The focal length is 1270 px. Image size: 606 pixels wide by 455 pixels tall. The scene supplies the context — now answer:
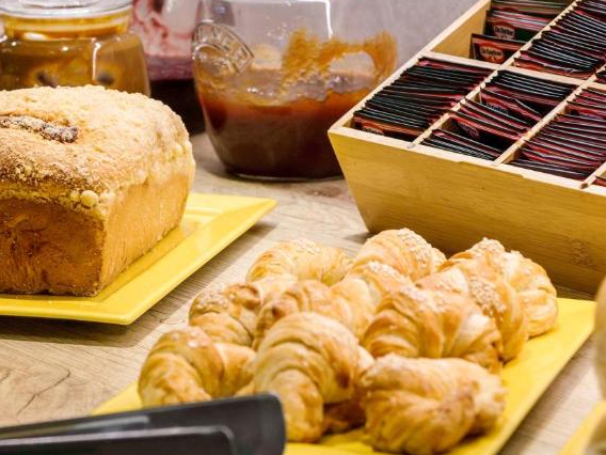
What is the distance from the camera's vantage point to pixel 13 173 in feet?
3.90

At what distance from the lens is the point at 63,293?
4.02 feet

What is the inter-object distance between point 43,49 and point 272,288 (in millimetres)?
593

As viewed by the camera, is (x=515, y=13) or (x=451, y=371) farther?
(x=515, y=13)

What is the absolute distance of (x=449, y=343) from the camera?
0.97 meters

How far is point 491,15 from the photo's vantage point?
56.8 inches

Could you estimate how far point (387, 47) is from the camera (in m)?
1.59

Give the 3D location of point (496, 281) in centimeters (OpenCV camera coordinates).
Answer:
(16, 4, 105)

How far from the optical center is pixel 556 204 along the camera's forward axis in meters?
1.18

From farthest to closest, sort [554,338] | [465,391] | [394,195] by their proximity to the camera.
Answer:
1. [394,195]
2. [554,338]
3. [465,391]

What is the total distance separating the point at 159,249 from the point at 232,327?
351mm

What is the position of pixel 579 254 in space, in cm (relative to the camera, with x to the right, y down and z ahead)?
(26, 3, 120)

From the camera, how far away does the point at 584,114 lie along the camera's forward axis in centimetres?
126

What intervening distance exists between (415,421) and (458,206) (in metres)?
0.42

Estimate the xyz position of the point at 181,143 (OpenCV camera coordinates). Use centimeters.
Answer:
(-13, -9, 139)

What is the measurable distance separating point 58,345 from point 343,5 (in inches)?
23.1

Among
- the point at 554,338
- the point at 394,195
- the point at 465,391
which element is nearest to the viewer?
the point at 465,391

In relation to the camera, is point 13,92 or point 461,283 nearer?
point 461,283

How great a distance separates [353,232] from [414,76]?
0.19 meters

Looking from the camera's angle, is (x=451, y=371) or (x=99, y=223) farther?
(x=99, y=223)

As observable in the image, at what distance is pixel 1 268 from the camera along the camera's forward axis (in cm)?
123

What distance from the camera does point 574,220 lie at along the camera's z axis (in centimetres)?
117

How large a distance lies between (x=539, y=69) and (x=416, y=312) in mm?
488
